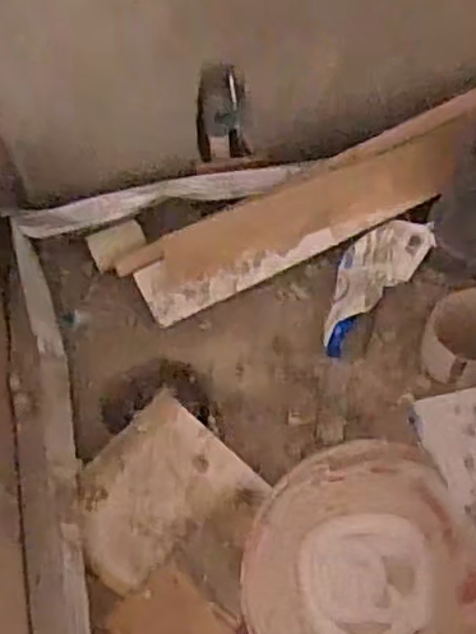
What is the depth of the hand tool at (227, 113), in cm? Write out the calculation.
Edge pixels: (216, 64), (226, 161)
Real span parallel to the image plane ≈ 10.6 cm
Span in the image = √((226 - 216)² + (161 - 64)²) = 98 px
Focal length ≈ 750 px
Depth = focal length · real span / span in the image = 750 · 10.6 / 98 = 81.1 cm
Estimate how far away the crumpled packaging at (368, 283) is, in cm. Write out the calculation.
Edge pixels: (430, 225), (322, 342)
Real span parallel to the image plane ≈ 17.0 cm
Span in the image = √((430 - 322)² + (342 - 225)²) = 159 px
Depth = focal length · real span / span in the image = 750 · 17.0 / 159 = 80.2 cm
